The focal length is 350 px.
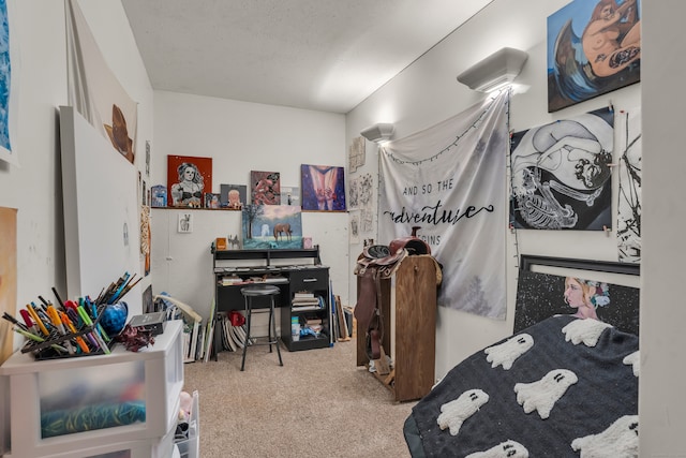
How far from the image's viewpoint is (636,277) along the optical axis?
1.49m

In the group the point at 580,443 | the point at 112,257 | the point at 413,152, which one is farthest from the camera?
the point at 413,152

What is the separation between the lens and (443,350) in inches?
105

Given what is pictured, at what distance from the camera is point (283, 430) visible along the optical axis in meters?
2.16

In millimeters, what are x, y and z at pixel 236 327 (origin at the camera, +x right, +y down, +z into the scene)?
(-1113, 1029, 3686)

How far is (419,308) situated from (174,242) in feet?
8.69

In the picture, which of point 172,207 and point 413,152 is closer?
point 413,152

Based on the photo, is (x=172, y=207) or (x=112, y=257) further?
(x=172, y=207)

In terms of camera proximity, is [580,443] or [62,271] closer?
[580,443]

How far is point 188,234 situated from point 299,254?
124 cm

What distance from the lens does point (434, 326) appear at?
8.65ft

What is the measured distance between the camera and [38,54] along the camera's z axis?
40.4 inches

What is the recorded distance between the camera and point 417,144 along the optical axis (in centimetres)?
302

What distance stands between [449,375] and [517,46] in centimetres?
191

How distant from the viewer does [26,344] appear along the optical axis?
79 centimetres

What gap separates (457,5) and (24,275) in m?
2.65

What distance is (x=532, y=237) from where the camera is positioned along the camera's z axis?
2.01m

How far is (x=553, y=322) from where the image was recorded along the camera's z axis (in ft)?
4.67

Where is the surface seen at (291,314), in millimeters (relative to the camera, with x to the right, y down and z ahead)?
(-539, 889, 3660)

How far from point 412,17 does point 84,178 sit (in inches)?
89.3

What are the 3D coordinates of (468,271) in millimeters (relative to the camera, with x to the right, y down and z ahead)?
(864, 294, 2424)

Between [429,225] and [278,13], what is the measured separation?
6.22 ft

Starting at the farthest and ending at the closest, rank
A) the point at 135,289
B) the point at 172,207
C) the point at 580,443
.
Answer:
the point at 172,207, the point at 135,289, the point at 580,443
